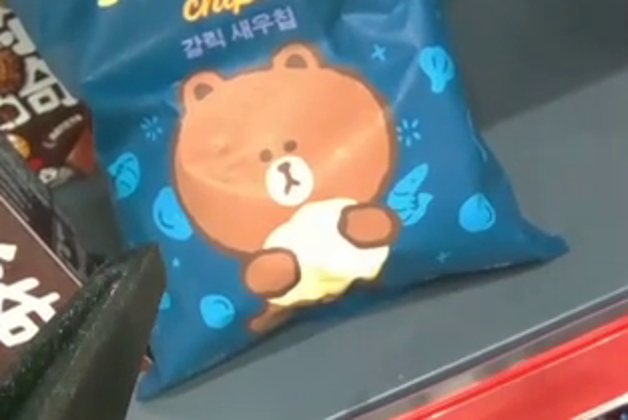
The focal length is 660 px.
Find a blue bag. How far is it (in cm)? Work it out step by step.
Pixel: (249, 53)
Endpoints: (101, 158), (444, 32)
Apparent size = sqrt((444 - 101)**2 + (158 - 32)**2) = 365 px
Actual size ~ 14.4 cm
Distance = focal length * actual size / apparent size = 660 * 14.4 / 365 = 26.0 cm
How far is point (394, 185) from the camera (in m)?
0.254
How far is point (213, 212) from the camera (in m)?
0.251
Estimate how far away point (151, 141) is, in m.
0.250
